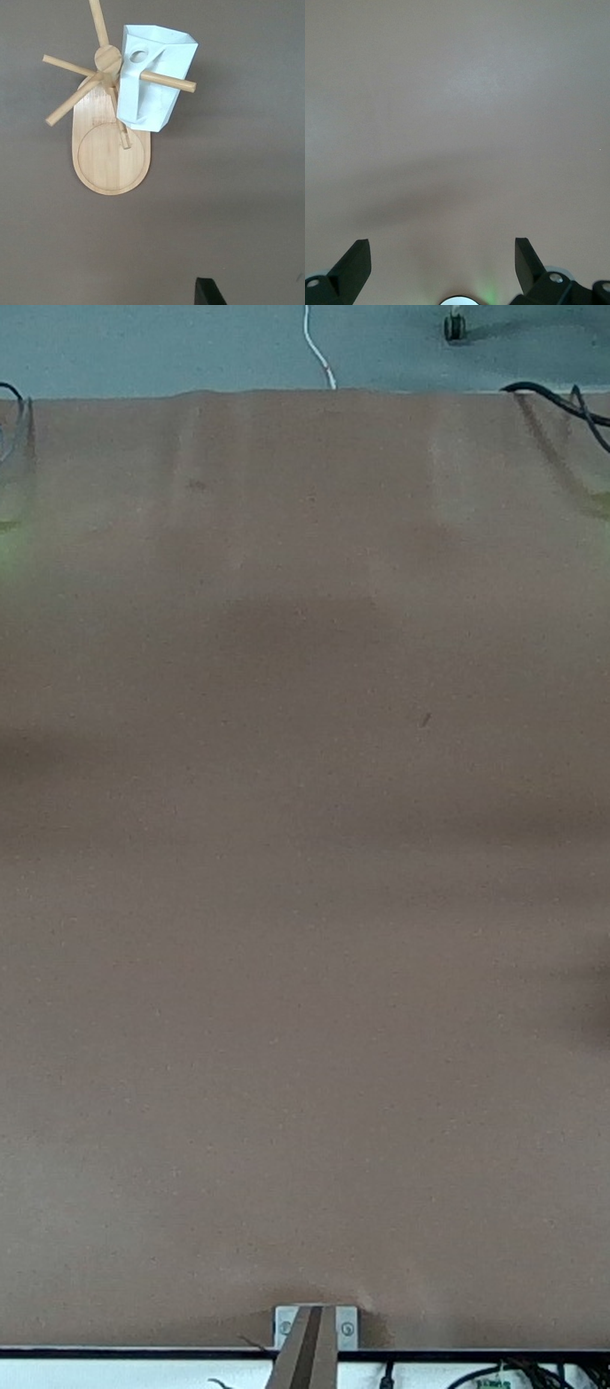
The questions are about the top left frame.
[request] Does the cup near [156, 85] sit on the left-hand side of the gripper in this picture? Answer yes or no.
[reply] No
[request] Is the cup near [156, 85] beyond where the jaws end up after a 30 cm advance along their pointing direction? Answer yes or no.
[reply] No
